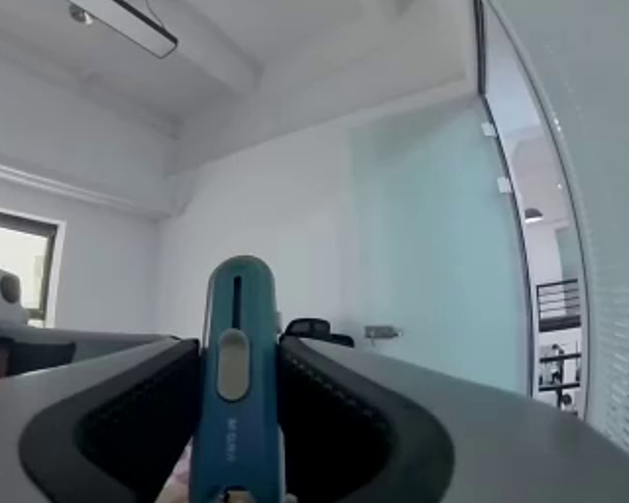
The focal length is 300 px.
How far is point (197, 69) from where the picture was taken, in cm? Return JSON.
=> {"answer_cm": 230.9}
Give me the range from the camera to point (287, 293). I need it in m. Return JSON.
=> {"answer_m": 2.082}
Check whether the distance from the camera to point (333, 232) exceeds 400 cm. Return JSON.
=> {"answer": false}
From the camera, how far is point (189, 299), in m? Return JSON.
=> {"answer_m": 2.529}
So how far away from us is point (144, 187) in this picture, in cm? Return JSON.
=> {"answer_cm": 260.5}
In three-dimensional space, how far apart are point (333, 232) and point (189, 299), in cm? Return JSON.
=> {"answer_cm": 146.7}
